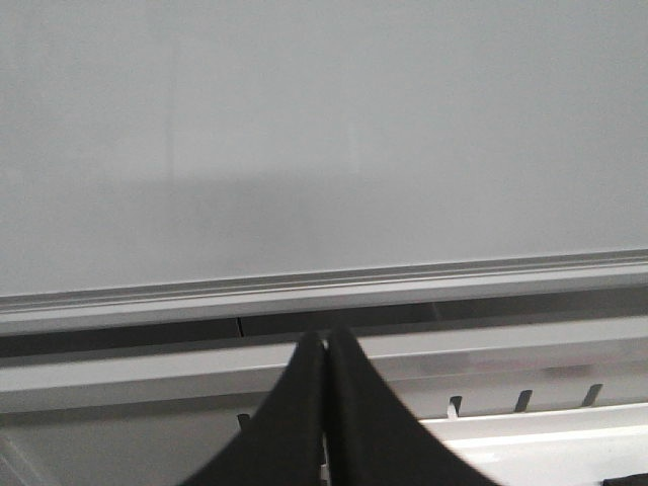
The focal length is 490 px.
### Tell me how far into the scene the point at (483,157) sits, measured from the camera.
The depth is 19.8 cm.

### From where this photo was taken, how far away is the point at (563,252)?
Depth: 22.6 cm.

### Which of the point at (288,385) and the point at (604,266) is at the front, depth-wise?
The point at (288,385) is in front.

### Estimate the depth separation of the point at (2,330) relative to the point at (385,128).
It's 4.7 cm farther away.

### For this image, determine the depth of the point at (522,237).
The camera is 22.2 cm from the point at (522,237).

